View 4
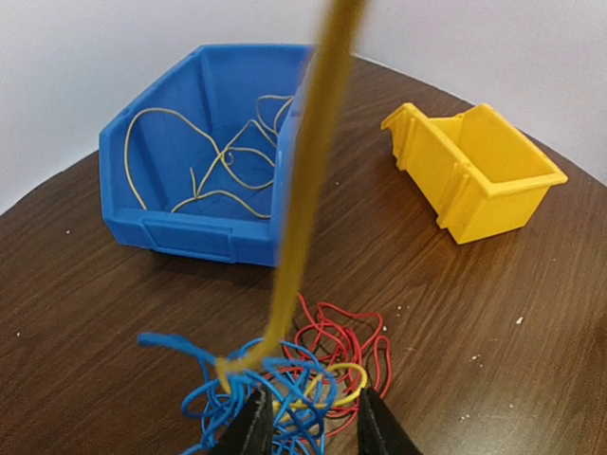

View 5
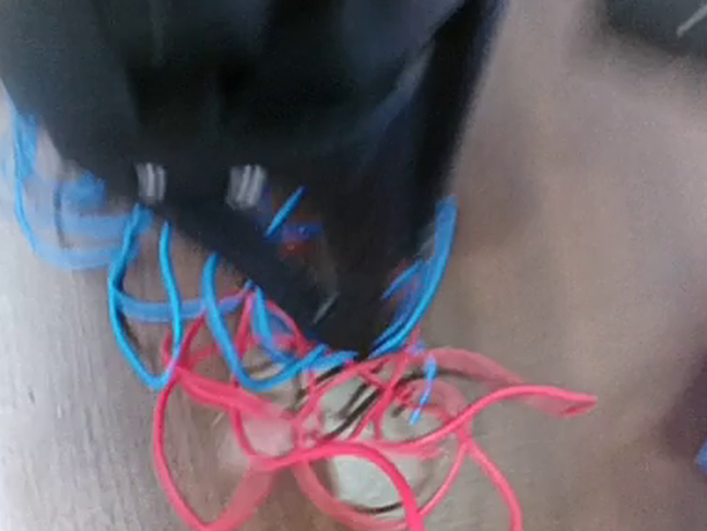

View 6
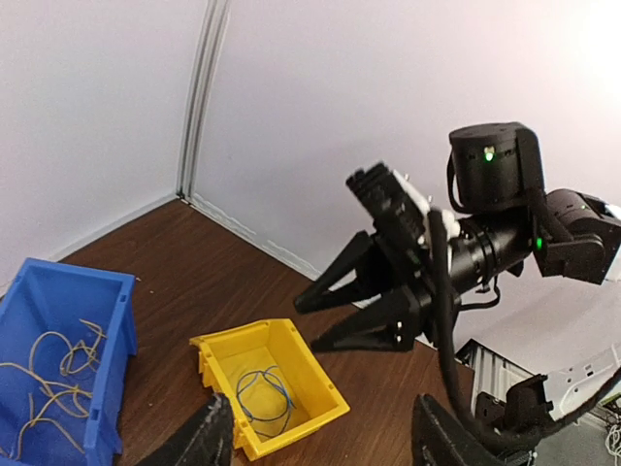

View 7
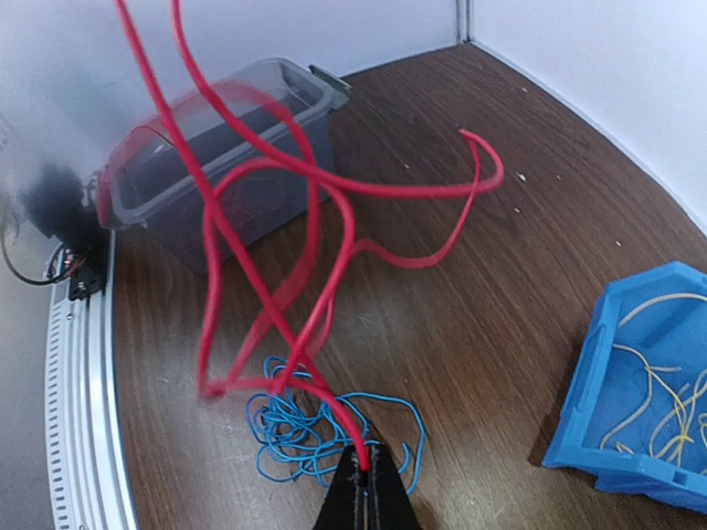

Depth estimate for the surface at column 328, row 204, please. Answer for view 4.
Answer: 12.2 inches
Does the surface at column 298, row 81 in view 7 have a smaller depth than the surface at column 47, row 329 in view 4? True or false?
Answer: false
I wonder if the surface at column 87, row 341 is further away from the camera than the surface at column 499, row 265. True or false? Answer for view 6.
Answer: true
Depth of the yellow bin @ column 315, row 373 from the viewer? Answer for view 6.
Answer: 14.2 inches
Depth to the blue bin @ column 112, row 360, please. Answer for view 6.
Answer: 10.0 inches
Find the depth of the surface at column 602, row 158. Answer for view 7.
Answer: 16.2 inches
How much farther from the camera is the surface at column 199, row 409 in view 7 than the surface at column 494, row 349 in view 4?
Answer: 4.0 inches
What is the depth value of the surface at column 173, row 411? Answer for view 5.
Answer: 7.1 inches
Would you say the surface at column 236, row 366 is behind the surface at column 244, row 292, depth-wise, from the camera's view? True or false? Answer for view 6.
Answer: false
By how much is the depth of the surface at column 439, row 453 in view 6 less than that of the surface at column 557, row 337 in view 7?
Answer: 9.2 inches
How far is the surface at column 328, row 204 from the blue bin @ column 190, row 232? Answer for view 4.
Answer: 5.5 inches
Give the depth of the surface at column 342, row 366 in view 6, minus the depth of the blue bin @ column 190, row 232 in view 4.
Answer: 9.8 inches
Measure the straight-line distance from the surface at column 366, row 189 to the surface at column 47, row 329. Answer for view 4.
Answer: 13.3 inches
